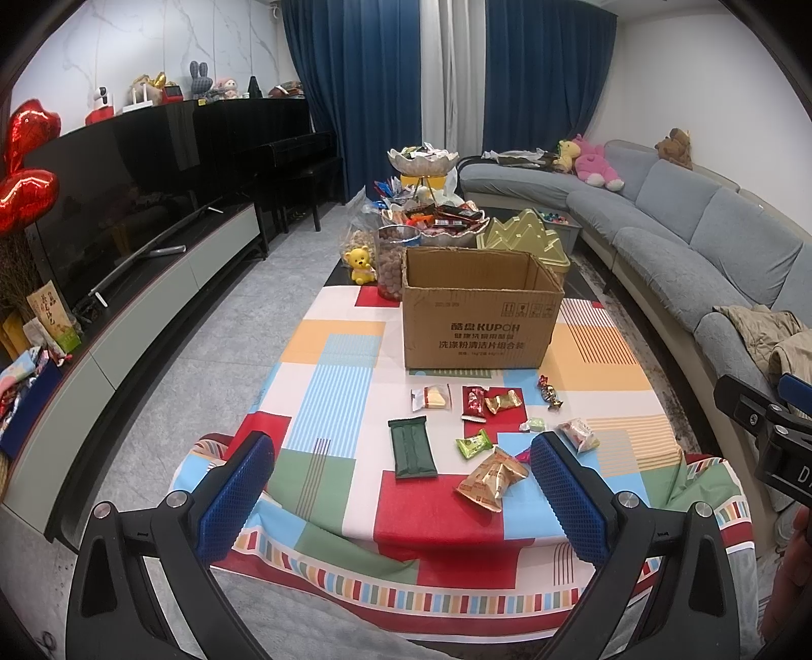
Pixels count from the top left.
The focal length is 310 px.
**Which one is the better candidate to cover up the other by being placed over it, the brown cardboard box at <475, 308> or the dark green packet at <410, 440>?**
The brown cardboard box.

**Comparing the dark green packet at <410, 440> with the brown cardboard box at <475, 308>, is it an error to call the dark green packet at <410, 440> the larger one?**
Yes.

